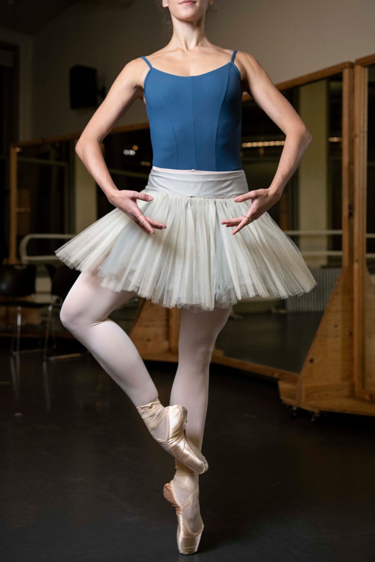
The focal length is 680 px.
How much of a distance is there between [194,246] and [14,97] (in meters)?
7.58

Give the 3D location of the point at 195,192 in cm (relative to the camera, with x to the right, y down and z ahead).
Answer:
(2, -23, 174)

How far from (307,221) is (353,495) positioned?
6.77ft

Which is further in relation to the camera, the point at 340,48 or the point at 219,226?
the point at 340,48

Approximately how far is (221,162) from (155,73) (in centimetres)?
29

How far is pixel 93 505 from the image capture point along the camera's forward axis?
2.28 meters

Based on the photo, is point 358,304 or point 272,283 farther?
point 358,304

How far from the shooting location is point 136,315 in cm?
515

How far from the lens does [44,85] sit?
320 inches

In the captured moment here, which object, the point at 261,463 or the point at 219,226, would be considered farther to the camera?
the point at 261,463

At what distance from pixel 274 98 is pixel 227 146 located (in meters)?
0.18

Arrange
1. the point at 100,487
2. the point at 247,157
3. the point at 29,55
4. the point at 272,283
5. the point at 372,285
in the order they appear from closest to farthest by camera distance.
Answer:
the point at 272,283 → the point at 100,487 → the point at 372,285 → the point at 247,157 → the point at 29,55

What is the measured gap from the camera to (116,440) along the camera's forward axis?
3.07 m

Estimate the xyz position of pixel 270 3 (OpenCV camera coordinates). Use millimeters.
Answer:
(597, -1983, 4766)

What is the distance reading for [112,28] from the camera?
6.76m

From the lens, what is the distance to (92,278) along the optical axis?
171 centimetres

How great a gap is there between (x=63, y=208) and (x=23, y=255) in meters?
0.58

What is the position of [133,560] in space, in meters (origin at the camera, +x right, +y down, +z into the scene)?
(-0.15, 0.76, 1.87)

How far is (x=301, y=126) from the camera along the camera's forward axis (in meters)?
1.72

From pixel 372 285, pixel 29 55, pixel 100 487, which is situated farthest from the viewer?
pixel 29 55

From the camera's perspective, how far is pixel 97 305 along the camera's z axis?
1710mm

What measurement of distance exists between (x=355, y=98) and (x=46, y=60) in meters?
5.58

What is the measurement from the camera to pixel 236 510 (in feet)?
7.44
